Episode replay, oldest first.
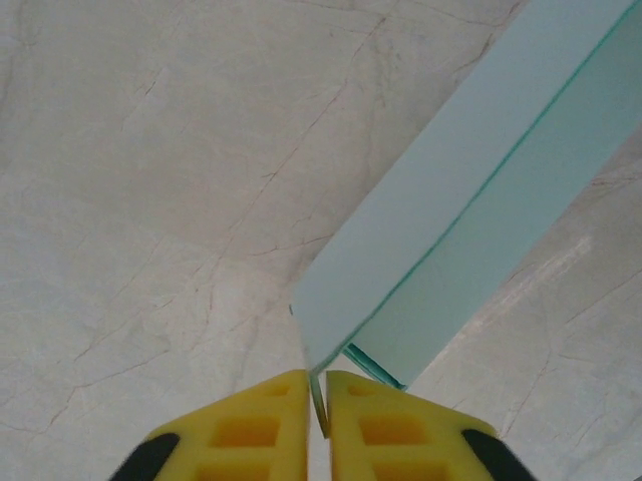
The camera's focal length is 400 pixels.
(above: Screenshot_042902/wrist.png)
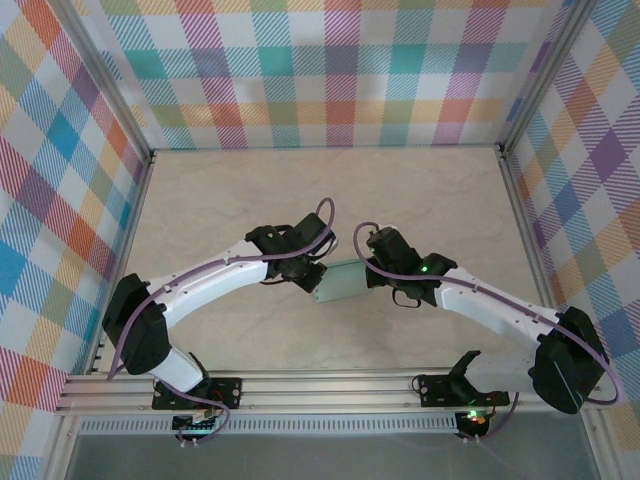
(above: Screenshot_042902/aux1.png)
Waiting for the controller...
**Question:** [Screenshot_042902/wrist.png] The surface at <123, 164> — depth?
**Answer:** 21.2 centimetres

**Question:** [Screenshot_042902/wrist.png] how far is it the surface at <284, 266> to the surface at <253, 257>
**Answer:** 1.7 centimetres

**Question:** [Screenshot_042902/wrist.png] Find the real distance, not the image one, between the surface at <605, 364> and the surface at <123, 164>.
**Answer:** 28.1 centimetres

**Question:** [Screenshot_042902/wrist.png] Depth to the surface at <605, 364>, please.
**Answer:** 21.0 centimetres

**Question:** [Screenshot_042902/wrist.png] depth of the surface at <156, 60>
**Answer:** 20.6 centimetres

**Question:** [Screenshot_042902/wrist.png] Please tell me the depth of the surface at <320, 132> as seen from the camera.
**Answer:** 20.6 centimetres

